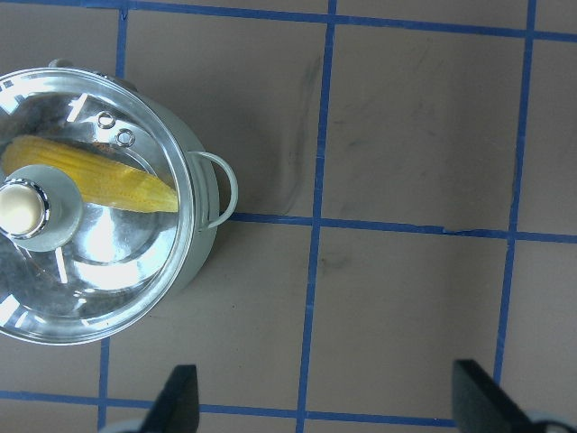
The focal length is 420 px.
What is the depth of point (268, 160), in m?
0.497
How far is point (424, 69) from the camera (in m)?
0.493
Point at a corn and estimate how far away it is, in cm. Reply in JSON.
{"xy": [106, 182], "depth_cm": 40.2}
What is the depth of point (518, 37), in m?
0.492
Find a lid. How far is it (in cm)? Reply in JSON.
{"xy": [96, 216], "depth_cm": 42.7}
